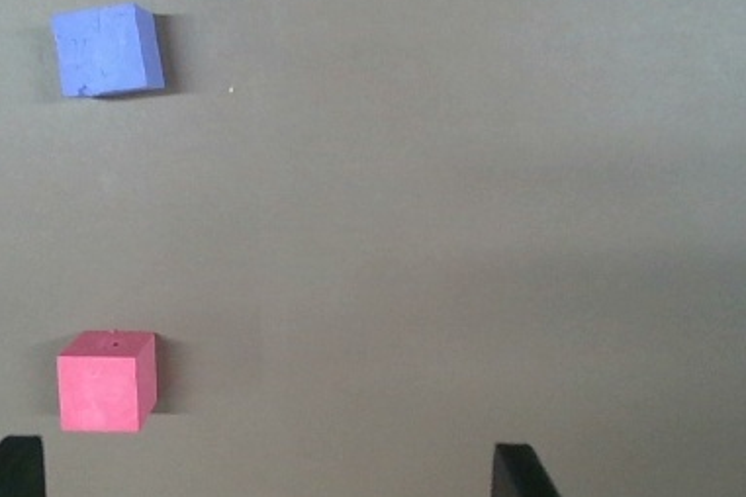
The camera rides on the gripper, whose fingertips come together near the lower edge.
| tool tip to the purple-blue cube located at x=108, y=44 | 433mm |
